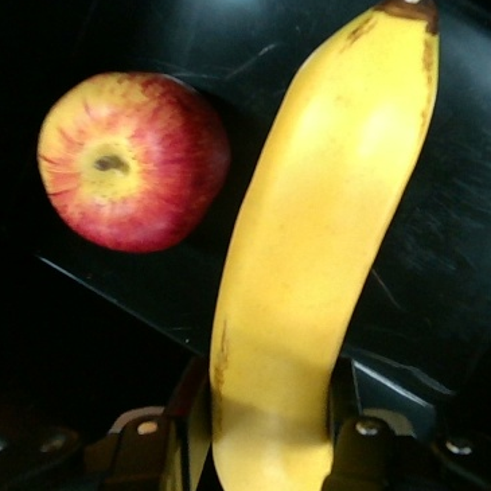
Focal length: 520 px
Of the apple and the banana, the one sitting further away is the apple.
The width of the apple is 7.3 centimeters.
